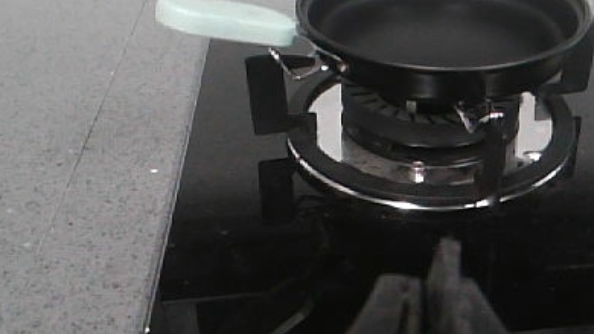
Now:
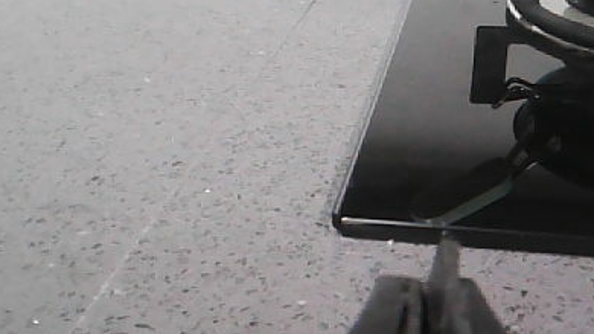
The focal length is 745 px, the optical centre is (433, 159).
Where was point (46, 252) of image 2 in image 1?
out of view
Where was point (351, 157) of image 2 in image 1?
out of view
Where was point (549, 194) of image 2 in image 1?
out of view
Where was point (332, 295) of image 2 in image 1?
out of view
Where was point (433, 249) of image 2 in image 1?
out of view
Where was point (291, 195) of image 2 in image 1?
out of view
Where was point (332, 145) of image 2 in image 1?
out of view
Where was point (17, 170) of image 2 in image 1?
out of view
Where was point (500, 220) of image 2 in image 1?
out of view
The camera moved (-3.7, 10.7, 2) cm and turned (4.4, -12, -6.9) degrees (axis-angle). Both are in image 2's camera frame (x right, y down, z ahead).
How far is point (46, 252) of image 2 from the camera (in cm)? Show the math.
In image 1: out of view, so can't triangulate
Estimated depth ~ 23.1 cm
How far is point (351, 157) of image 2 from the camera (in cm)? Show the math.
In image 1: out of view, so can't triangulate
Estimated depth ~ 28.4 cm
